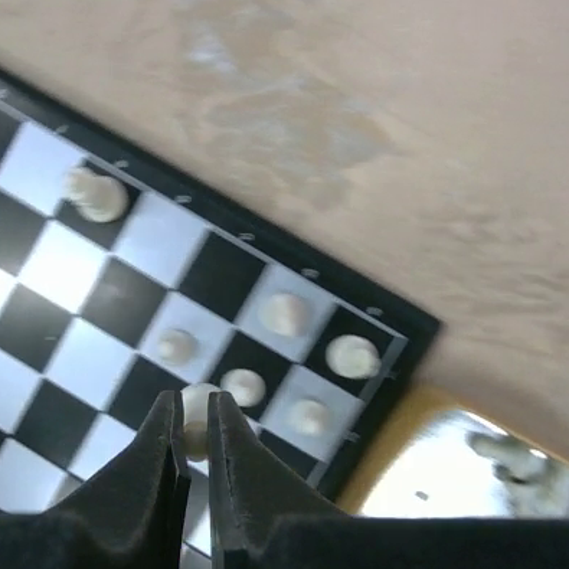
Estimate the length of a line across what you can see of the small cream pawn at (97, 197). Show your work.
Physical span ≈ 2.6 cm
Endpoints: (65, 187), (126, 207)
Span in pixels = √((126 - 65)² + (207 - 187)²) = 64 px
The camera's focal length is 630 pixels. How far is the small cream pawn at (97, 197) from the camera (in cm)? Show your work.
Depth = focal length · physical span / span in pixels = 630 · 2.6 / 64 = 25.6 cm
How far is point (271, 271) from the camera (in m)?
0.270
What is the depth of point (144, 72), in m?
0.286
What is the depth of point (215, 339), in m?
0.274
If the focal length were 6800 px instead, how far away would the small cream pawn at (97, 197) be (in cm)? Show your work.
Depth = focal length · physical span / span in pixels = 6800 · 2.6 / 64 = 276.2 cm
